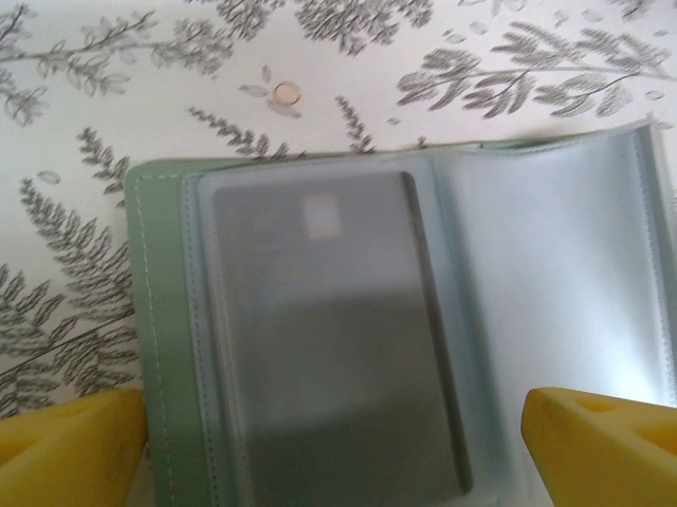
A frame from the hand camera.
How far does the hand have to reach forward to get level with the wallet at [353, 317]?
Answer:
1.9 centimetres
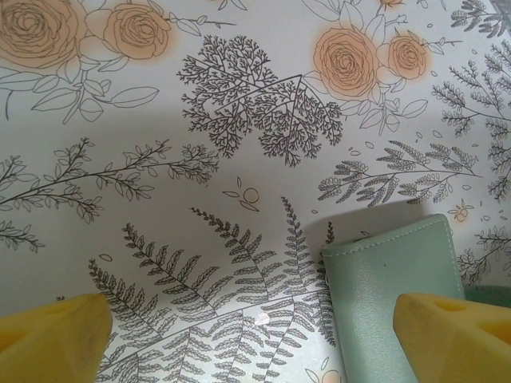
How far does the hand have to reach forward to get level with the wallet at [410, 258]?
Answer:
5.2 centimetres
